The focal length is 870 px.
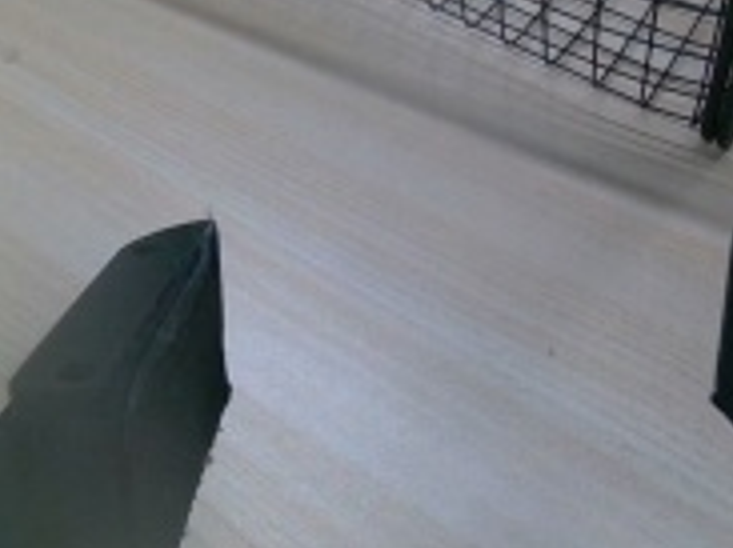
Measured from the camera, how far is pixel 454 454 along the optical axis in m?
0.169

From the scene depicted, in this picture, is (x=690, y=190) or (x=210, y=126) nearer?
(x=690, y=190)

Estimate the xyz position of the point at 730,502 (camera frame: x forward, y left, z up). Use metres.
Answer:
(0.155, -0.065, -0.041)

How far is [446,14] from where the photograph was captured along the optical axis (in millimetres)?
237

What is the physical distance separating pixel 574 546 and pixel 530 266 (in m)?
0.060

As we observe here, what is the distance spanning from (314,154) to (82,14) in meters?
0.101

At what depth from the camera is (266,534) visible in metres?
0.166

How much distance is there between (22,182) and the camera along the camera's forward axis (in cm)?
22.7

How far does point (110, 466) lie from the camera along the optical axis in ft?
0.228

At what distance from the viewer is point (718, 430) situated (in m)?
0.163

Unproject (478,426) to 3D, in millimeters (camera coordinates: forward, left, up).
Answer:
(171, -22, -29)

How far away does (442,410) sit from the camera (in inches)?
6.84

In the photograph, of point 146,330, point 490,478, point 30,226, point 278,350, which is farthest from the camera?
point 30,226

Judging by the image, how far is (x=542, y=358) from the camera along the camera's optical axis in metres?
0.177

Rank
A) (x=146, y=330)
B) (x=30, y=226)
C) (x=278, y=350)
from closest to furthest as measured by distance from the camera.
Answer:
(x=146, y=330)
(x=278, y=350)
(x=30, y=226)

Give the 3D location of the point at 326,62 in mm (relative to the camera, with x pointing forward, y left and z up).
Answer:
(235, 11, 58)

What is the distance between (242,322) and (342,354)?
2.4 centimetres

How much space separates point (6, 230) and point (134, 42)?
69 mm

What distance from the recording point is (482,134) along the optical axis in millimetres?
212

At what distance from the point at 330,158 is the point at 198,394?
131 millimetres

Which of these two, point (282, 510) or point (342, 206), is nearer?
point (282, 510)

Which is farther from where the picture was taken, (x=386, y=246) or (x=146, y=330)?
(x=386, y=246)

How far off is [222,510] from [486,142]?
4.09 inches
